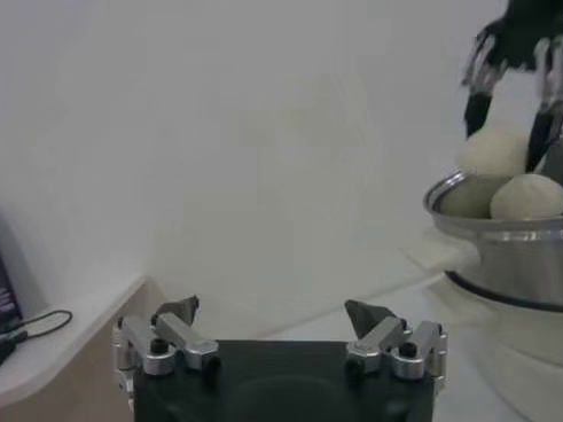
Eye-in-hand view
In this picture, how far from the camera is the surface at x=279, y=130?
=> 27.5 in
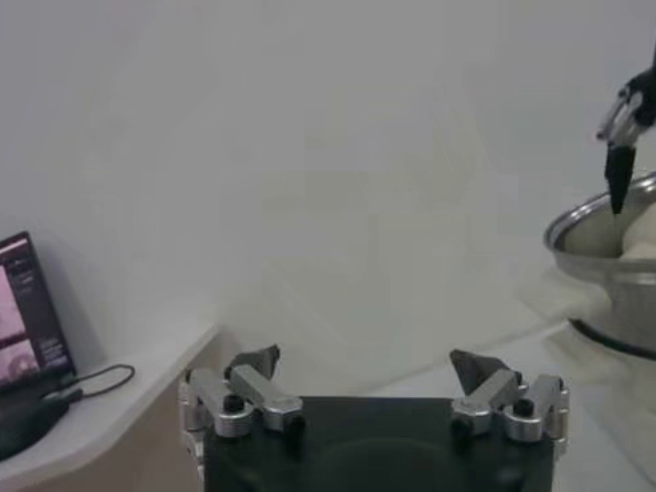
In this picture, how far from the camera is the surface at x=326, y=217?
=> 28.4 in
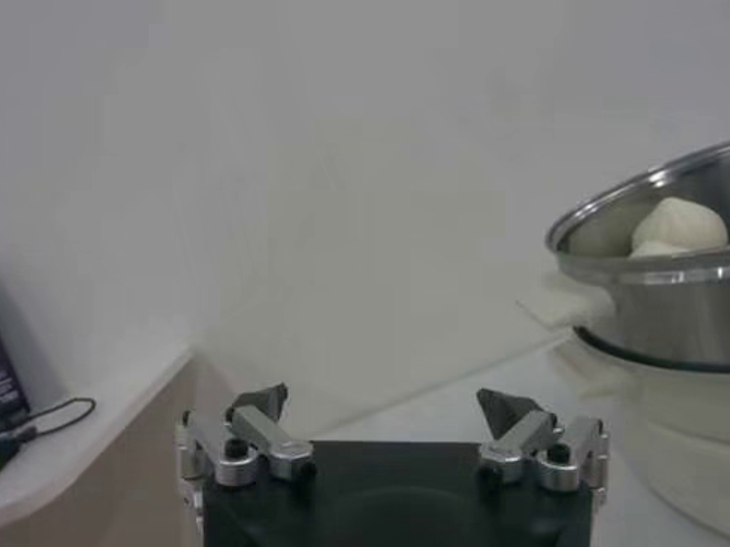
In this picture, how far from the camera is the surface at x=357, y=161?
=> 27.3 in
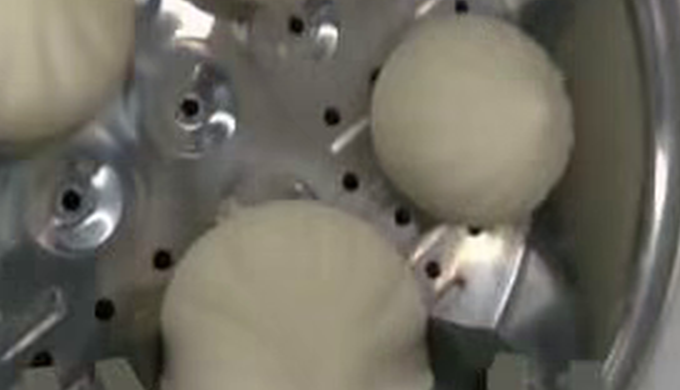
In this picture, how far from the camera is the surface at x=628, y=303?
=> 9.8 in
